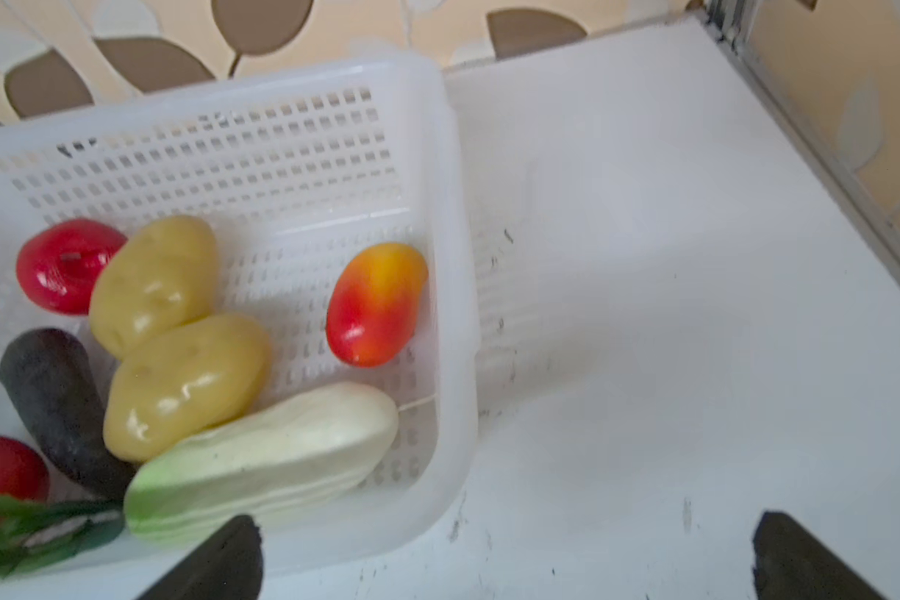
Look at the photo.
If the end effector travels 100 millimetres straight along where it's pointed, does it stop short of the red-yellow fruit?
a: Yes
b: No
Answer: a
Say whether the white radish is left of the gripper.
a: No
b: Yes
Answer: b
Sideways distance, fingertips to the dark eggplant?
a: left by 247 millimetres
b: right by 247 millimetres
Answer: a
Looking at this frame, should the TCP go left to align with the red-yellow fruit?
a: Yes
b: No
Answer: a
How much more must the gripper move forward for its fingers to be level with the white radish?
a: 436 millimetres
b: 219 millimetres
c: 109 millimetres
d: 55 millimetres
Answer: c
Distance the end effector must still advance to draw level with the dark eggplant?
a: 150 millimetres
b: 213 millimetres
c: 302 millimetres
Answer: a
